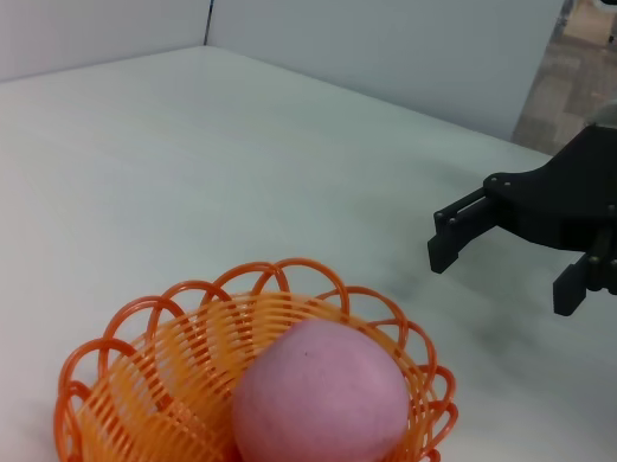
Tell me if the basket at (120, 404) is beyond 21 inches from the camera. (Y/N) Answer: N
Which is nearer to us in this shot, pixel (175, 385) or pixel (79, 143)? Answer: Pixel (175, 385)
Seen from the camera, which is farther off, pixel (188, 424) or pixel (470, 127)? Answer: Pixel (470, 127)
Estimate depth: pixel (454, 219). Report lengths in inches. Answer: Approx. 14.2 inches
Give me the depth of pixel (255, 201). Report lengths in inches. Answer: Approx. 18.6 inches
Say the depth of pixel (323, 260). Report lengths in inches. Answer: Approx. 16.5 inches
So how far is the basket at (120, 404) from pixel (175, 385) in inches? Answer: Approx. 1.0 inches
Estimate the real-world distance between pixel (323, 260) and pixel (188, 424). Report lengths in inches. Answer: Approx. 6.9 inches
